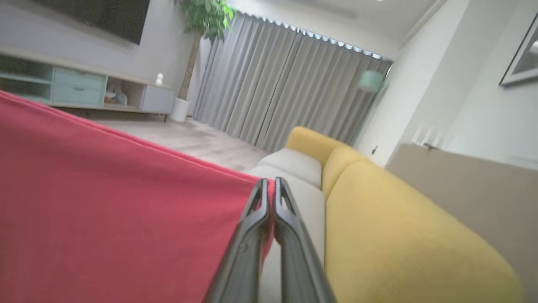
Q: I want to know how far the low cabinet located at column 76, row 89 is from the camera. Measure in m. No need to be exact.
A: approx. 1.7 m
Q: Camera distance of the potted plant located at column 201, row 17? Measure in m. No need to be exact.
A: approx. 2.7 m
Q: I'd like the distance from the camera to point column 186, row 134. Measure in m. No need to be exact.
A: approx. 2.8 m
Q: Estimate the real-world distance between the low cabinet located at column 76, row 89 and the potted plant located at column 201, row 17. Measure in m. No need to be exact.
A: approx. 1.8 m
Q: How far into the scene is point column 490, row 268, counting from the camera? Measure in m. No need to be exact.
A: approx. 0.4 m
